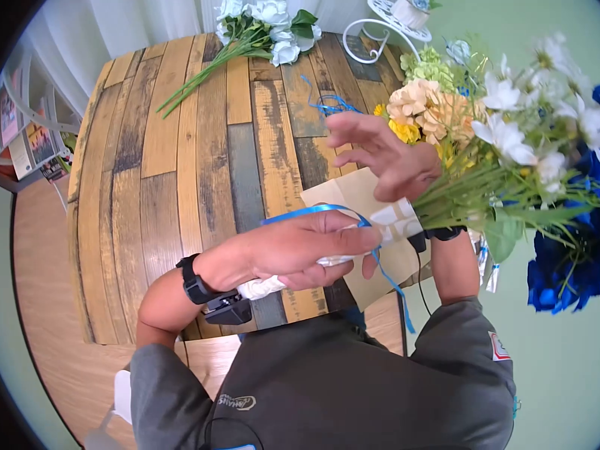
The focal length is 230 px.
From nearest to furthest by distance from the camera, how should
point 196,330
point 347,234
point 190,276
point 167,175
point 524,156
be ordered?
point 524,156 < point 347,234 < point 190,276 < point 196,330 < point 167,175

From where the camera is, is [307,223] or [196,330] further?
[196,330]

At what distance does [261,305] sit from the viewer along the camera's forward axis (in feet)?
1.296

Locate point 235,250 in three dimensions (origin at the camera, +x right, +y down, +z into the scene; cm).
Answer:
(-6.3, 2.4, 21.7)

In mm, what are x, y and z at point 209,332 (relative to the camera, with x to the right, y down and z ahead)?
(-169, 194, 367)

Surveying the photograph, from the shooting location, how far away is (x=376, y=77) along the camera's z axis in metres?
0.566

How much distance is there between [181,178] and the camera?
0.410 m

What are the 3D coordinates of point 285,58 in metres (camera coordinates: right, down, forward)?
(-0.047, -0.422, 0.477)

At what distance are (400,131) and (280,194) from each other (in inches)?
11.49

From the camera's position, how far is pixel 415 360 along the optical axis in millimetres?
243

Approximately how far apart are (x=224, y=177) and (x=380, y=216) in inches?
13.29

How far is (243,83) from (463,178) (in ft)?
1.735

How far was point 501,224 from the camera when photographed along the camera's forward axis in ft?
0.419

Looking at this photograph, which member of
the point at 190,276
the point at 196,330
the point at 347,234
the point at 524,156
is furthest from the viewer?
the point at 196,330

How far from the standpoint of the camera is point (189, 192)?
408 mm

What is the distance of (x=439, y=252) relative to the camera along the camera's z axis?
0.958ft

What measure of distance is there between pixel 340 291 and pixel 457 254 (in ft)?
0.748

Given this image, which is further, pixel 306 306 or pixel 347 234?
pixel 306 306

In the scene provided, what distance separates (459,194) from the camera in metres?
0.138

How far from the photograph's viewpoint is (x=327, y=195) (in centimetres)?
44.5

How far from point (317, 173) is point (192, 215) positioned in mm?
261

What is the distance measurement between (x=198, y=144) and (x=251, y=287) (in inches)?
13.03

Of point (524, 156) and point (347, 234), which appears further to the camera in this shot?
point (347, 234)
